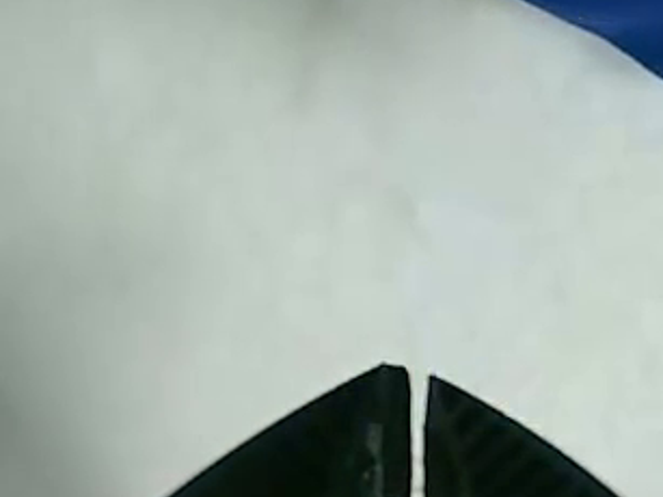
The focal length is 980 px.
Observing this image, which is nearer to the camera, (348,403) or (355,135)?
(348,403)

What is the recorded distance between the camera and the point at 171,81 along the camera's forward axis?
17.1 centimetres

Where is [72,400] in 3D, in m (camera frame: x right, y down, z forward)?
(-0.050, 0.030, 0.197)

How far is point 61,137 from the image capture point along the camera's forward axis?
176 mm

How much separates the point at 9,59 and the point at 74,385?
0.063m

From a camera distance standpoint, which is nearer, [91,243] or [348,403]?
[348,403]

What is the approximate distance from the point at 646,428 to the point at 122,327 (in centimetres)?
10.3

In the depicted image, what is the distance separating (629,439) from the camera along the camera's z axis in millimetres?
189

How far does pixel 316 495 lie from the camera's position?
0.108 meters

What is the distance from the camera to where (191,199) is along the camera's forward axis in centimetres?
17.9

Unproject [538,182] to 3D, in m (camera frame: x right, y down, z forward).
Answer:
(0.037, -0.012, 0.171)

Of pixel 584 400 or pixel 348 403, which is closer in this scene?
pixel 348 403

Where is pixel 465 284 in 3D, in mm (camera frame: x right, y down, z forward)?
(25, 7, 180)

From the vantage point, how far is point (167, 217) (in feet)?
0.592

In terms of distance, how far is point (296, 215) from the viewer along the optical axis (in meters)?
0.178

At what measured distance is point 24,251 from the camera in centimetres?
18.5

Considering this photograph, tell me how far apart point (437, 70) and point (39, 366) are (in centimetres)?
9.5

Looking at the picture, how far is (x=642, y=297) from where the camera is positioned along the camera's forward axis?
178 millimetres

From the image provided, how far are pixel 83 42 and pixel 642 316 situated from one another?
111mm

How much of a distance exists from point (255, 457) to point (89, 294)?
81mm

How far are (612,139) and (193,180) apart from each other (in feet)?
0.243
